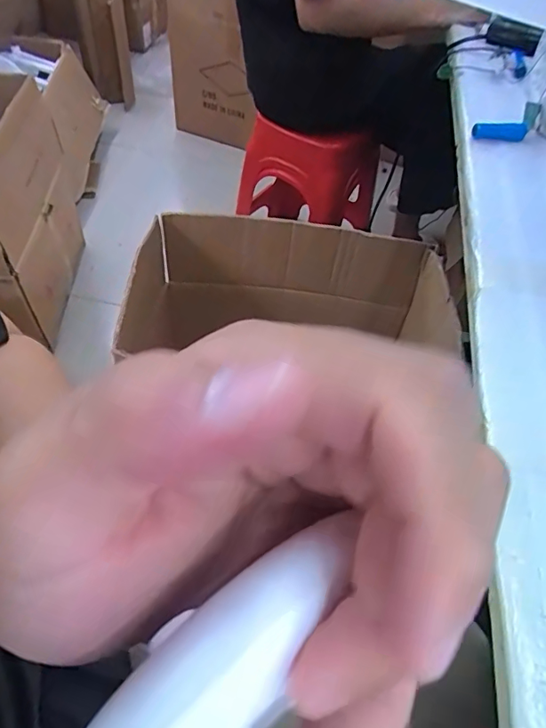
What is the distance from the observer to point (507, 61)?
712 mm

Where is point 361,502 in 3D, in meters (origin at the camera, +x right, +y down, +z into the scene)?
(0.018, 0.028, 0.099)

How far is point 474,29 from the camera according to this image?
0.759 meters

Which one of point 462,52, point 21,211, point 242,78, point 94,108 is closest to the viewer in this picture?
point 462,52

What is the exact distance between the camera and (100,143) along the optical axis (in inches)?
88.25

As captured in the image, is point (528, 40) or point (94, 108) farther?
point (94, 108)

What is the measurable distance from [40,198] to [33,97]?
255 millimetres

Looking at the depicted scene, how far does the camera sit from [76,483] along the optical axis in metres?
0.073

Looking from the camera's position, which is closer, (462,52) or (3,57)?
(462,52)

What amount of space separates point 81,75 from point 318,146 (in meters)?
1.589

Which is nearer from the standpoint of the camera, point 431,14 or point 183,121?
point 431,14

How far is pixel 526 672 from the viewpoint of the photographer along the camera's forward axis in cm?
26.2

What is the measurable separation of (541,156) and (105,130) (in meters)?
2.182

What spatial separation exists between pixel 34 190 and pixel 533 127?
115.4cm

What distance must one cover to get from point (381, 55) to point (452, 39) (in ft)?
0.946

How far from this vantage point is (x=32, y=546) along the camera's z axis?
0.260 ft

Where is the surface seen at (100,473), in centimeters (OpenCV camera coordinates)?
(-2.5, 1.6, 7.1)

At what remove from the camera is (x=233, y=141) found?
88.26 inches

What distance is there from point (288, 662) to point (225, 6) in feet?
7.608

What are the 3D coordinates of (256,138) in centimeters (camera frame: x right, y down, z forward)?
(-4.5, -61.5, 134.7)

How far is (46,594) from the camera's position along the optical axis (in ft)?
0.276

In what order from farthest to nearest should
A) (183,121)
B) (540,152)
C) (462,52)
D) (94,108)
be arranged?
(183,121)
(94,108)
(462,52)
(540,152)

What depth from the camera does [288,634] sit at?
0.091 metres
